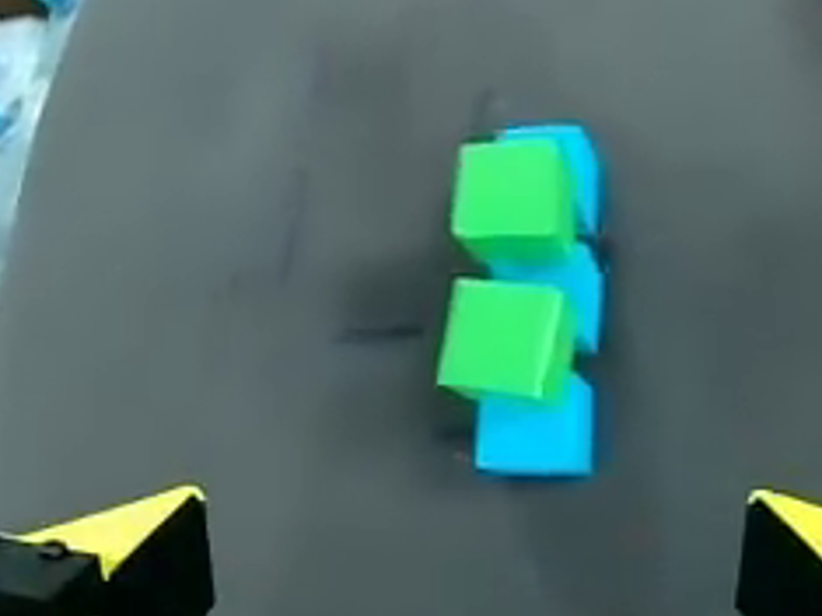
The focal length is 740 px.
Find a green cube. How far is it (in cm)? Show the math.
Pixel: (512, 337)
Edge pixels: (502, 396), (510, 284)
Apparent size = sqrt((510 - 502)**2 + (396 - 284)**2) = 112 px
Actual size ~ 3.1 cm
Depth = focal length * actual size / apparent size = 740 * 3.1 / 112 = 20.5 cm
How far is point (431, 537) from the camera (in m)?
0.242
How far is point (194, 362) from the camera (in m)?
0.302
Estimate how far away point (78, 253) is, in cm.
35.4
